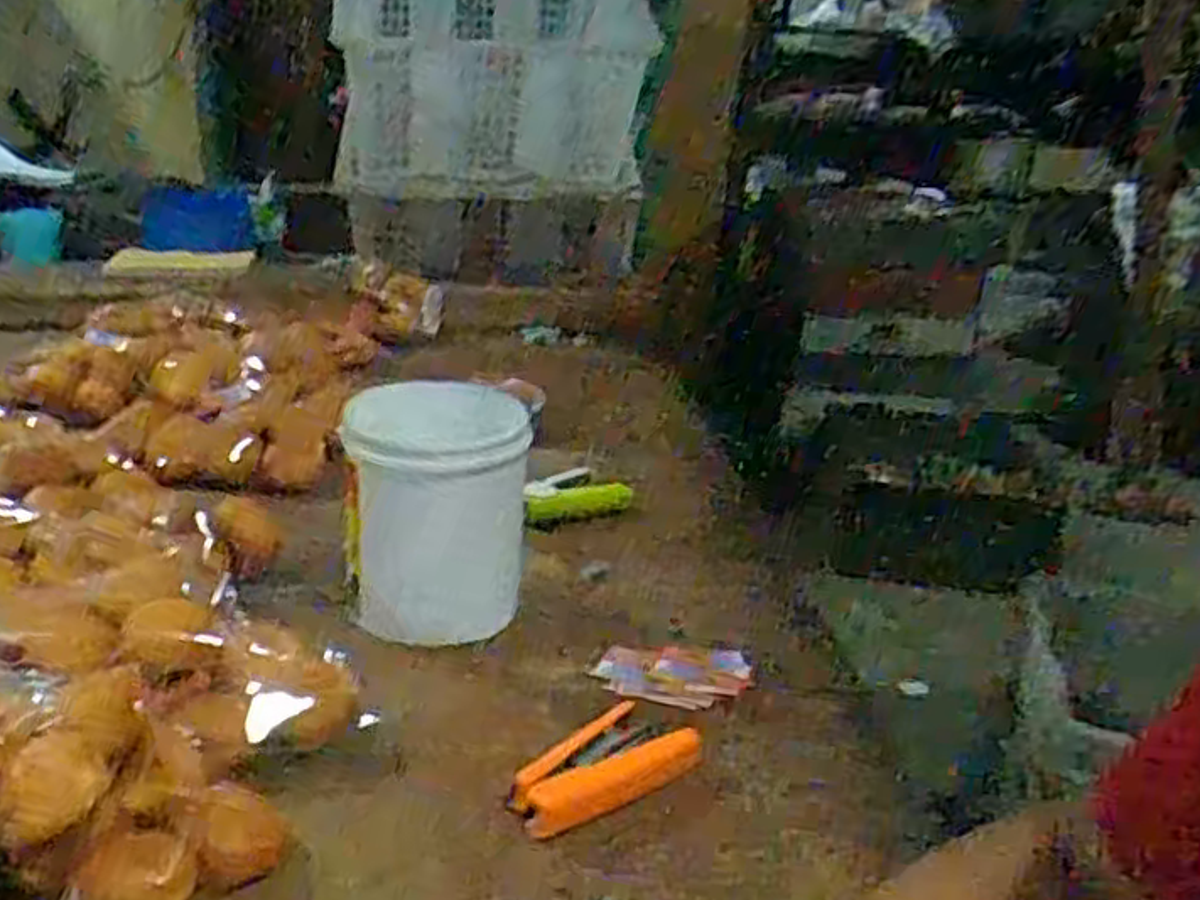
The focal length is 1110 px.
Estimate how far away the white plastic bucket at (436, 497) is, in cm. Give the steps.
Endpoints: (436, 379), (436, 648)
Actual size ≈ 16.0 cm
Size in pixels = 648 - 379 = 269 px
Distance = focal length · actual size / size in pixels = 1110 · 16.0 / 269 = 66.0 cm
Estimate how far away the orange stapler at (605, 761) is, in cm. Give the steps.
Endpoints: (527, 832), (696, 729)
Actual size ≈ 9.4 cm
Size in pixels = √((696 - 527)² + (832 - 729)²) = 198 px
Distance = focal length · actual size / size in pixels = 1110 · 9.4 / 198 = 52.7 cm
